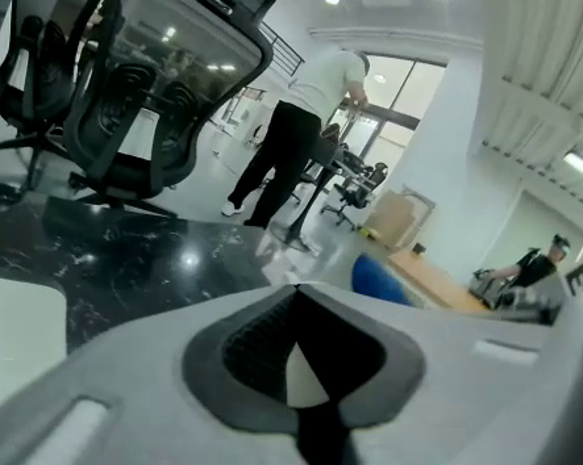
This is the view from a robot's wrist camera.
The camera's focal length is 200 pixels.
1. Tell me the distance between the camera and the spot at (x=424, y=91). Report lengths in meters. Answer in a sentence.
From the viewpoint of this photo, the spot at (x=424, y=91) is 3.15 m away.
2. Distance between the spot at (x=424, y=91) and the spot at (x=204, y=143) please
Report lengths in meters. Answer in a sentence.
The spot at (x=424, y=91) and the spot at (x=204, y=143) are 4.76 m apart.
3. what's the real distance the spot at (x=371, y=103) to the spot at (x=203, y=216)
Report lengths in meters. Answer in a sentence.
Going straight from the spot at (x=371, y=103) to the spot at (x=203, y=216) covers 4.60 m.
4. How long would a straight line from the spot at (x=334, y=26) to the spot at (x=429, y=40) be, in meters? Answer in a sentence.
Measured in 3D, the distance from the spot at (x=334, y=26) to the spot at (x=429, y=40) is 2.62 m.
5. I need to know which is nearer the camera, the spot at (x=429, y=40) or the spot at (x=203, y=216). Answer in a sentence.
Weighing the spot at (x=429, y=40) against the spot at (x=203, y=216) for camera distance, the nearer is the spot at (x=203, y=216).
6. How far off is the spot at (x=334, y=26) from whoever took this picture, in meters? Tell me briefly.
The depth of the spot at (x=334, y=26) is 3.50 m.
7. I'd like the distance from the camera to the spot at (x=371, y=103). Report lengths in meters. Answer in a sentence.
Relative to the camera, the spot at (x=371, y=103) sits at a depth of 3.85 m.
